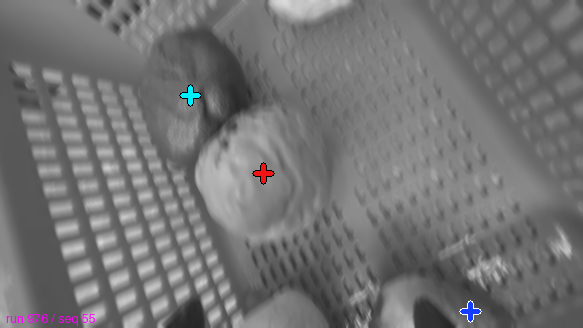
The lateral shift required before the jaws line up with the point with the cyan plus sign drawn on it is 7 cm to the left.
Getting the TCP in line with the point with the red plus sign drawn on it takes 2 cm to the left and 3 cm up.
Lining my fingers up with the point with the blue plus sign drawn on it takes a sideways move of 7 cm to the right.
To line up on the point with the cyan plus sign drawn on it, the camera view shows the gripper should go up.
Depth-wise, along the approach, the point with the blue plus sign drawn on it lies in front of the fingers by 1 cm.
